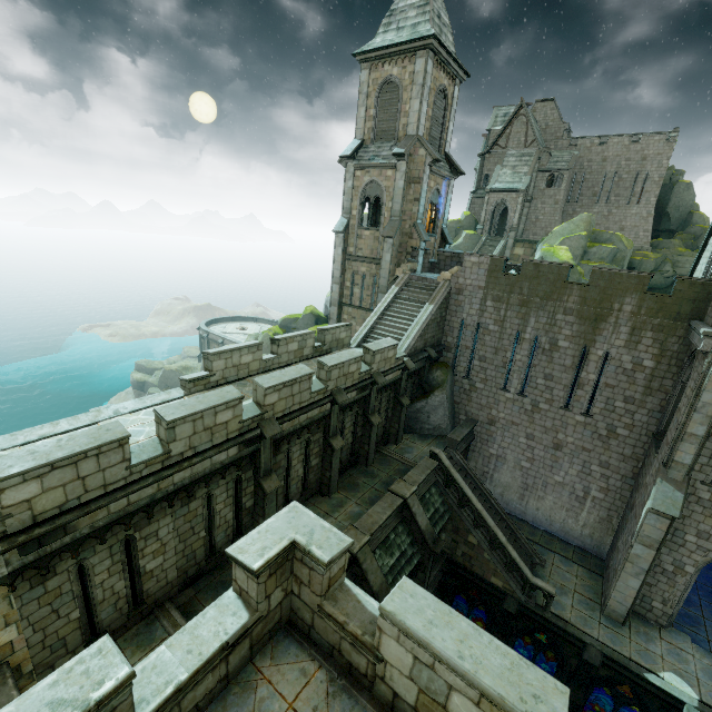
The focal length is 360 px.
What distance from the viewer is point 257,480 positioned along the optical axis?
1173 cm

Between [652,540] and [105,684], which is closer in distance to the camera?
[105,684]

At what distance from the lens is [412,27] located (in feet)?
70.9

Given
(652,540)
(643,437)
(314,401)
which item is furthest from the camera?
(643,437)

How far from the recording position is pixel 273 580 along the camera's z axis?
4.95m

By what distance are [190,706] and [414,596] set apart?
9.72ft

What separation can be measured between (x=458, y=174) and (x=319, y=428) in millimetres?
21208

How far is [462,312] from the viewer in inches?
843

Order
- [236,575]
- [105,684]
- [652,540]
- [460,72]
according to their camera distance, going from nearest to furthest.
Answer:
1. [105,684]
2. [236,575]
3. [652,540]
4. [460,72]

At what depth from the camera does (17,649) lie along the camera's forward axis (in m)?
7.52

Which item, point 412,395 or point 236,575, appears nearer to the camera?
point 236,575

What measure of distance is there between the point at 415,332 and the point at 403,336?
30.4 inches

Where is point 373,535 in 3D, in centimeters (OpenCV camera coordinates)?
(65, 675, 1337)

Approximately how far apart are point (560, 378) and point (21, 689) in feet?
72.9

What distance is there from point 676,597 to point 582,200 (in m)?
45.6

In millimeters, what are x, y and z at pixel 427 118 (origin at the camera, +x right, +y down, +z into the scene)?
(4557, -15085, 22609)

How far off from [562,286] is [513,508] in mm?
13030

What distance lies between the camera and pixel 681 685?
13422 millimetres

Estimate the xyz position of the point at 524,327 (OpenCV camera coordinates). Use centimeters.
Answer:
(923, -155, 1950)

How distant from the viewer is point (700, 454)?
1329cm

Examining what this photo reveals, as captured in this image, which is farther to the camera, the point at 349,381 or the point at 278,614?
the point at 349,381

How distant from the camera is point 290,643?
5.32 m

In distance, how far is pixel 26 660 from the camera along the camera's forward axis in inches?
304
